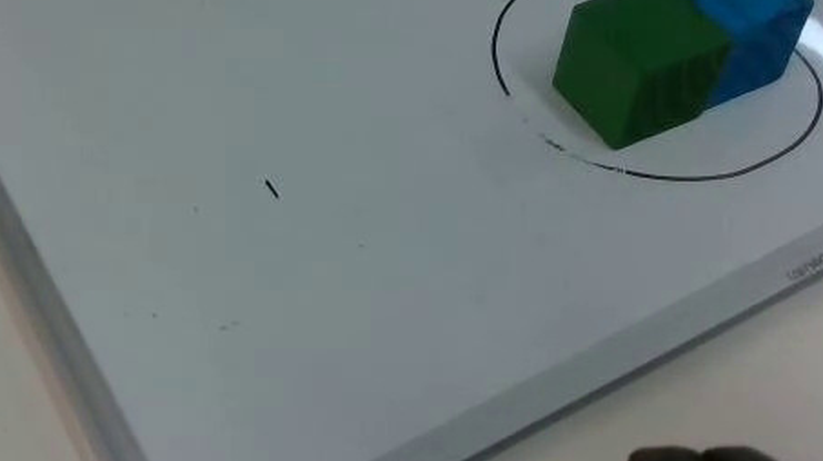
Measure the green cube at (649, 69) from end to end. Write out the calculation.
Physical size ≈ 7.5 cm
Endpoints: (586, 2), (694, 117)
Apparent size = √((694 - 586)² + (117 - 2)²) = 158 px
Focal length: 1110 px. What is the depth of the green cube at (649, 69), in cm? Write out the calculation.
Depth = focal length · physical size / apparent size = 1110 · 7.5 / 158 = 52.7 cm
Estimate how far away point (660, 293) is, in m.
0.464
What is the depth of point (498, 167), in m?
0.512
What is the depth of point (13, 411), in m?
0.442
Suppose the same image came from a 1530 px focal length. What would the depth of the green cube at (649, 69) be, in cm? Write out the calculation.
Depth = focal length · physical size / apparent size = 1530 · 7.5 / 158 = 72.6 cm
